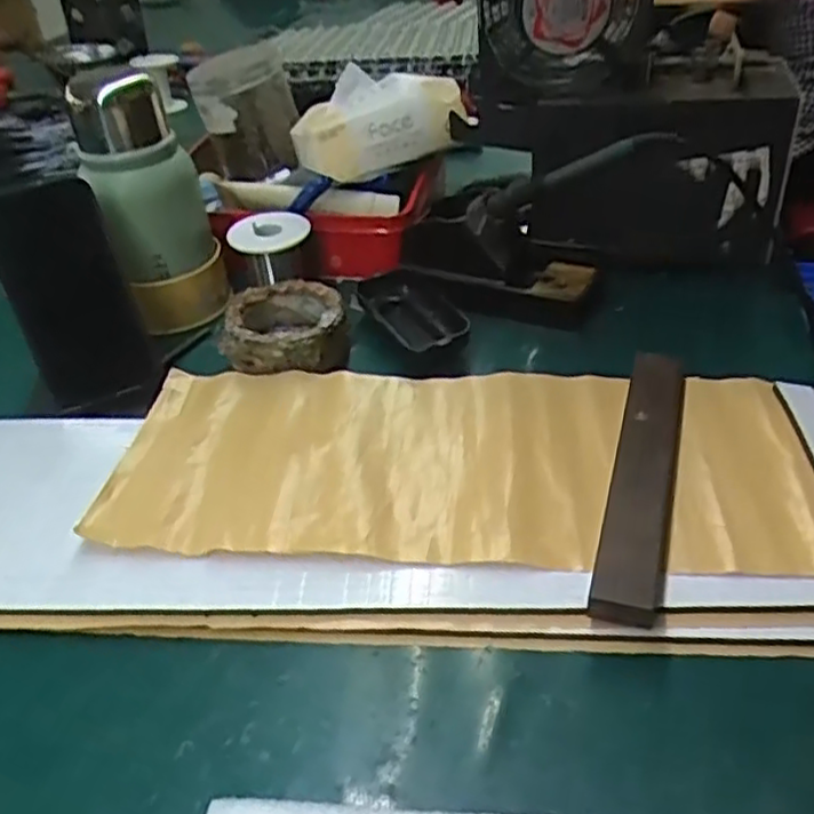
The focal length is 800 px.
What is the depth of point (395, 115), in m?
0.65
